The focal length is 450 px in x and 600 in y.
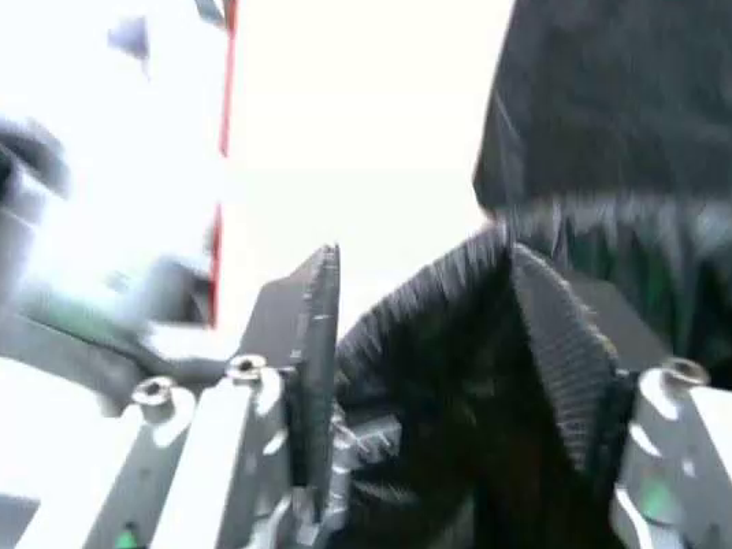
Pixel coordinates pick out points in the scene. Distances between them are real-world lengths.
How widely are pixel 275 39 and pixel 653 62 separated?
1.515ft

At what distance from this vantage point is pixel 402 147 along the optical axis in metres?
0.543

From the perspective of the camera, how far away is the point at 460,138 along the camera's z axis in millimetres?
504

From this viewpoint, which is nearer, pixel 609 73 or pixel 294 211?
pixel 609 73

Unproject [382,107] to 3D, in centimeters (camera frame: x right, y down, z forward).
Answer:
(2.0, -15.5, 54.9)

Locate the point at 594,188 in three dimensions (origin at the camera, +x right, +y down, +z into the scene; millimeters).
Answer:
(203, -58, 389)

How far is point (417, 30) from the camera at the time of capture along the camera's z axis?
51.1 centimetres

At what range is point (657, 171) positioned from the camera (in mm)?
359

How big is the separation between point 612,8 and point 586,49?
30 mm

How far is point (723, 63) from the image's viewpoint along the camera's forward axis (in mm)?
327

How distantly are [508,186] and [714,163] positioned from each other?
174 millimetres

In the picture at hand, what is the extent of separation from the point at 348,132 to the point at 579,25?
0.289m

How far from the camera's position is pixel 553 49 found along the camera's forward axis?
1.325 ft

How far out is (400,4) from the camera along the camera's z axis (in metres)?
0.518

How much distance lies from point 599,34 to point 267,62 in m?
0.433

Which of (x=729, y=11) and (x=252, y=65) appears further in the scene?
(x=252, y=65)

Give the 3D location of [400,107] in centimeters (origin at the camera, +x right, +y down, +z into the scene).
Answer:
(4.2, -15.2, 53.7)

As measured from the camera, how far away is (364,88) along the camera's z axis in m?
0.558

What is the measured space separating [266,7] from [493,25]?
1.061 ft

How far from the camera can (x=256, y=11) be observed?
627 millimetres

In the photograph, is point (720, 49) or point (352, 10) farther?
point (352, 10)
